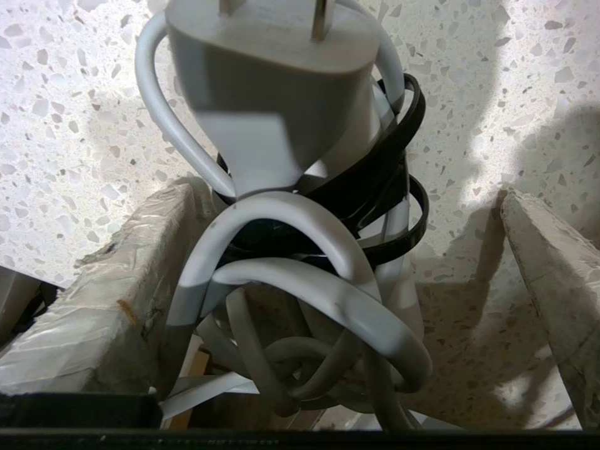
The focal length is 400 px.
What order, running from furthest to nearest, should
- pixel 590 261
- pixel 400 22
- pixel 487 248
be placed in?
pixel 487 248 > pixel 400 22 > pixel 590 261

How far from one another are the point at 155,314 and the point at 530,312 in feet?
0.464

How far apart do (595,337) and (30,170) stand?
0.164 meters

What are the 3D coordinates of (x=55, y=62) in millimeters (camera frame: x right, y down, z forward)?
(-72, -48, 121)

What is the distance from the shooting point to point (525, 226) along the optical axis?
0.107m

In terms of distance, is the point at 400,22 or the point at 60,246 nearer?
the point at 400,22

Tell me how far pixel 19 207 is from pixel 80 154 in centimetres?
3.2

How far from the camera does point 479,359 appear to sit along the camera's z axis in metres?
0.164

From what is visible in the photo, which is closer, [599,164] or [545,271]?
[545,271]

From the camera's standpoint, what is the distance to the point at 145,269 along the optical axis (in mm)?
81

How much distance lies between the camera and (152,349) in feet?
0.267

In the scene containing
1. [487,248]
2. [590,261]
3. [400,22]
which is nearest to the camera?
[590,261]

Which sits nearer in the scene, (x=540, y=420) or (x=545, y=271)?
(x=545, y=271)

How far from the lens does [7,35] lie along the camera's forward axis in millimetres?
118

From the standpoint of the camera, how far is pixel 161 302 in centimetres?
8.6

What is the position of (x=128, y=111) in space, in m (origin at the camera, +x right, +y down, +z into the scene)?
(-0.053, -0.035, 0.128)

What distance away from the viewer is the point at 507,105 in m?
0.123

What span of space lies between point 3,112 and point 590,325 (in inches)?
6.63

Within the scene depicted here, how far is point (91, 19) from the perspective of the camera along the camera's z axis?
4.56 inches

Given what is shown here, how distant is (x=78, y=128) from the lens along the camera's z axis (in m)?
0.131

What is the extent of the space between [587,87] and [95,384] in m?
0.149

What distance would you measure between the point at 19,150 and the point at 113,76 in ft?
0.137

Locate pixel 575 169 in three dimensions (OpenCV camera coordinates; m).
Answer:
(0.093, -0.019, 0.131)
